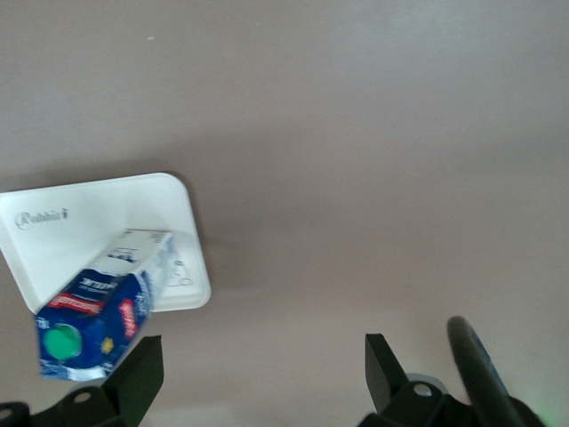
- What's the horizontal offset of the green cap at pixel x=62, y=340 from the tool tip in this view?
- Estimate: 20 centimetres to the left.
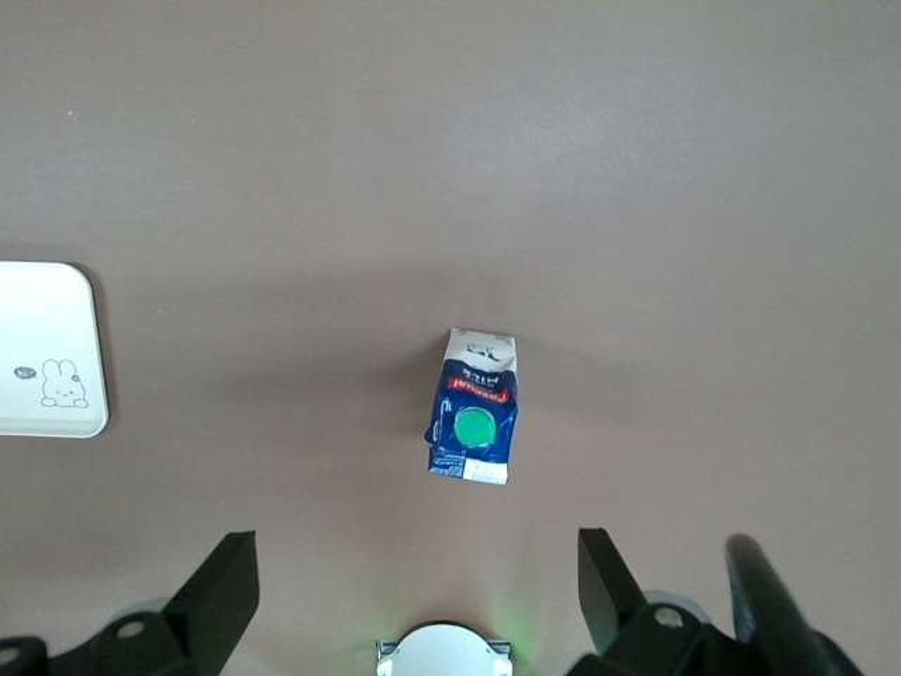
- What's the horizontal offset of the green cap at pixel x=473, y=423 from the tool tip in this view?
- Estimate: 3 centimetres to the right.
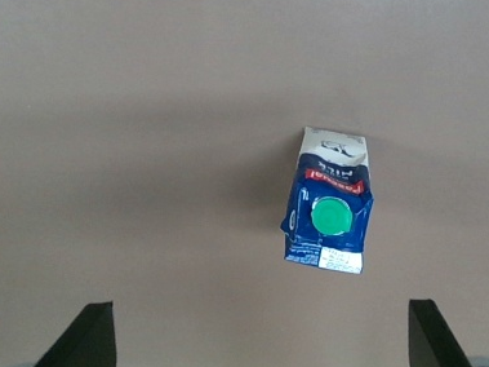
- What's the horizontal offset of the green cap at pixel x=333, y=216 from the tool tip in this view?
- Estimate: 5 centimetres to the right.
